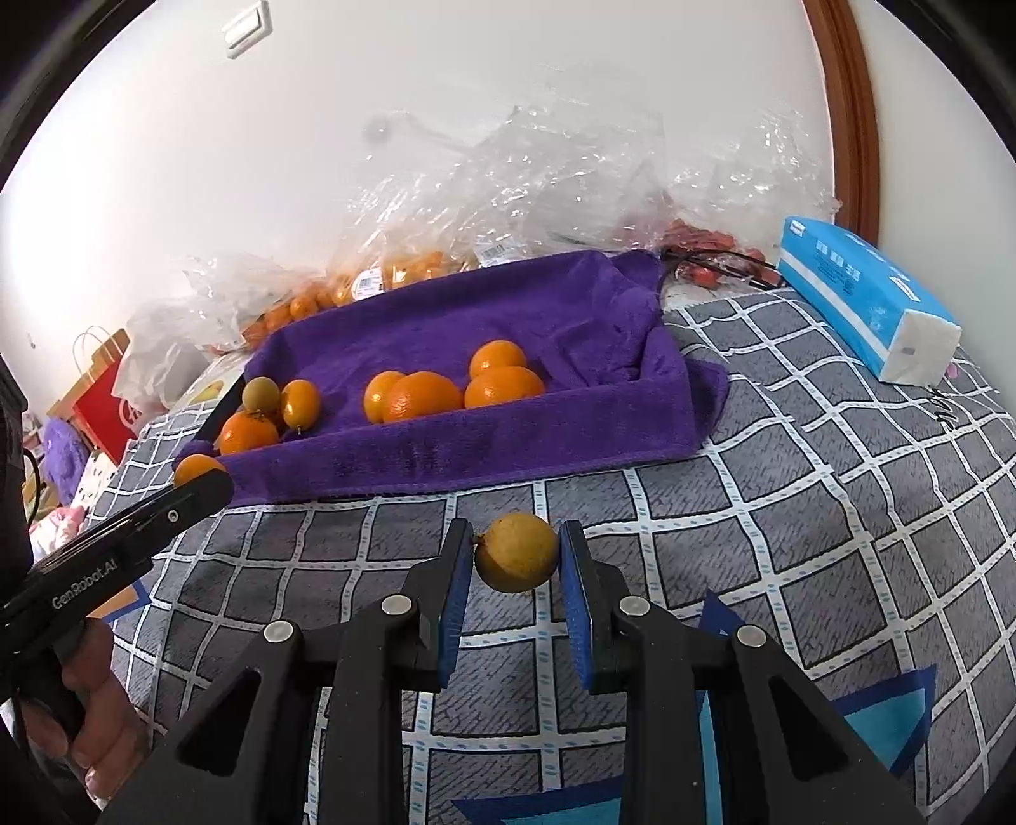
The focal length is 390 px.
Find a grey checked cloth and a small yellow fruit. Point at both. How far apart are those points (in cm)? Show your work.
Grey checked cloth: at (794, 476), depth ≈ 13.6 cm
Small yellow fruit: at (518, 551), depth ≈ 10.7 cm
Difference across the image ≈ 11.9 cm
Depth difference = 13.6 - 10.7 = 2.9 cm
Distance = √(difference across the image² + depth difference²) = √(11.9² + 2.9²) = 12.2 cm
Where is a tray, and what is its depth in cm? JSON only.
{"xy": [483, 305], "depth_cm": 33.0}
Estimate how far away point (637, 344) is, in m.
0.204
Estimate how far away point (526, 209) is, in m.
0.320
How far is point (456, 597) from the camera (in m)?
0.085
